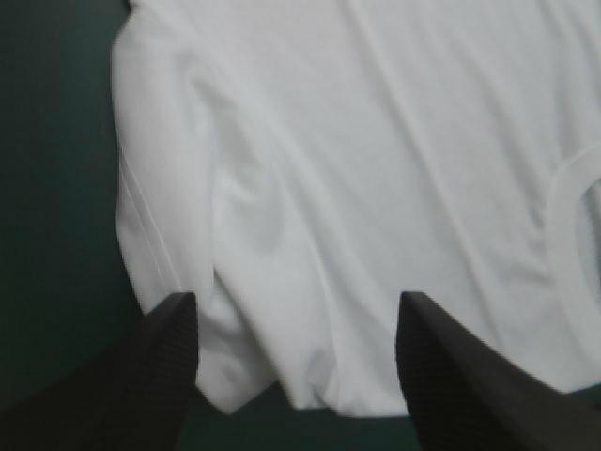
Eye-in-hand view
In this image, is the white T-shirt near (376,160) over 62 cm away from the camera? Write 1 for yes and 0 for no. 0
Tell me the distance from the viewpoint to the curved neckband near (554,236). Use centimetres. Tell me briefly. Roughly 29.7 cm.
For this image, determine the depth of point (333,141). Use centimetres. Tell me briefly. Somewhere near 26.0 cm.
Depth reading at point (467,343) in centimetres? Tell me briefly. Its depth is about 9.0 cm.
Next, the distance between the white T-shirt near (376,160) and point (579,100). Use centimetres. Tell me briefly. Best guess: 16.8 cm.
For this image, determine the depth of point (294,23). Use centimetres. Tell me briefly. About 26.6 cm.
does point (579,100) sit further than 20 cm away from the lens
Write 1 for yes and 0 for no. 1
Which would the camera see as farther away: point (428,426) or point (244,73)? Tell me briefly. Point (244,73) is the farther one.
